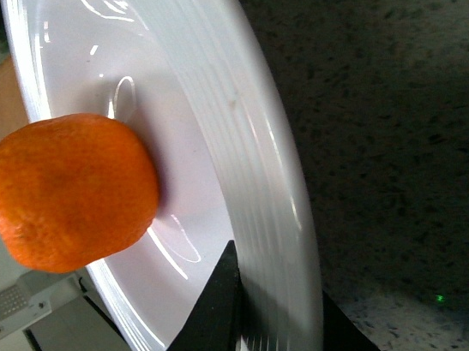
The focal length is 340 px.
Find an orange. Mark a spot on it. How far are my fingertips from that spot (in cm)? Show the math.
Where the fingertips would meet: pixel (247, 250), depth ≈ 10.0 cm
Orange: pixel (70, 190), depth ≈ 12.9 cm
Ahead = object depth − fingertip depth = 12.9 − 10.0 = 2.9 cm
Right of the fingertips ≈ -6.5 cm
Down from the fingertips ≈ -1.6 cm
Distance = √(ahead² + right² + down²) = √(2.9² + (-6.5)² + (-1.6)²) = 7.3 cm
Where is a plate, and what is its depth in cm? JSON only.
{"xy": [131, 36], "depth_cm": 12.9}
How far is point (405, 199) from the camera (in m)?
0.086
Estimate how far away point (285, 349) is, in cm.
7.3
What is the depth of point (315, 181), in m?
0.103
